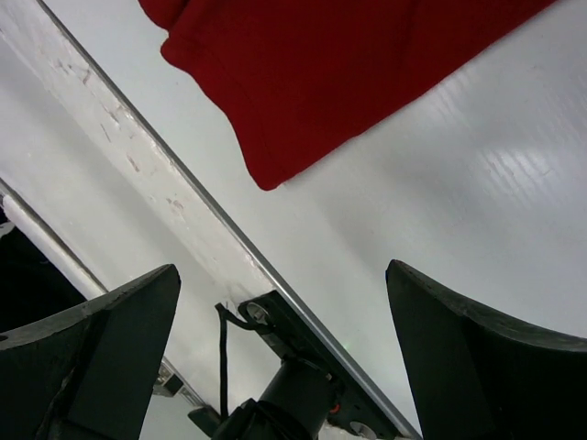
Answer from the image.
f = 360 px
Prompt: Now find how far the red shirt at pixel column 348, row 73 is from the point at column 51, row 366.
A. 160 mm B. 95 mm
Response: A

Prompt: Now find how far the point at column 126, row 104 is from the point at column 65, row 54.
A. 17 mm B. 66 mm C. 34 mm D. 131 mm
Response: B

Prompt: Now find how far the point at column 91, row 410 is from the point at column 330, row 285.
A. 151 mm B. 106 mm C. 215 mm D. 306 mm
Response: C

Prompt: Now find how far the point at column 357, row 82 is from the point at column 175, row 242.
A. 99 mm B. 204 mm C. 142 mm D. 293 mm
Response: D

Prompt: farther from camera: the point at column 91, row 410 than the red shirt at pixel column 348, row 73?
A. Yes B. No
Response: B

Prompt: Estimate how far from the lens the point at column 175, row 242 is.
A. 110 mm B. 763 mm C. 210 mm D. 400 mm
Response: D

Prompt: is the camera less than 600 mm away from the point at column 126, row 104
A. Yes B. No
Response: A

